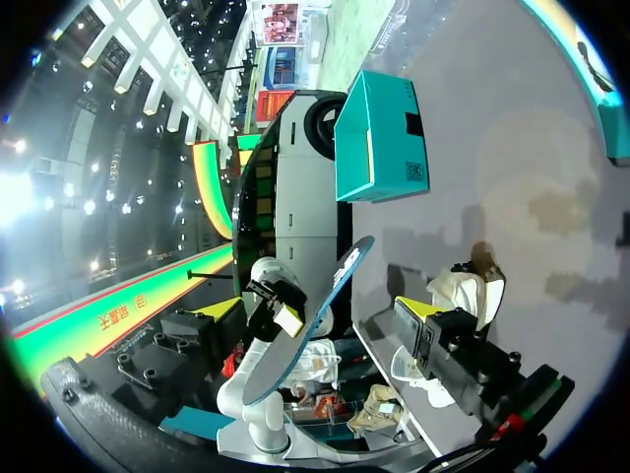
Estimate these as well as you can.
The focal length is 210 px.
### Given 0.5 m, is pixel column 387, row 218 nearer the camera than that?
no

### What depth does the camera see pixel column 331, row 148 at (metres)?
I'd say 2.72 m.

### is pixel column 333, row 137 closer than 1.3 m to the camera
no

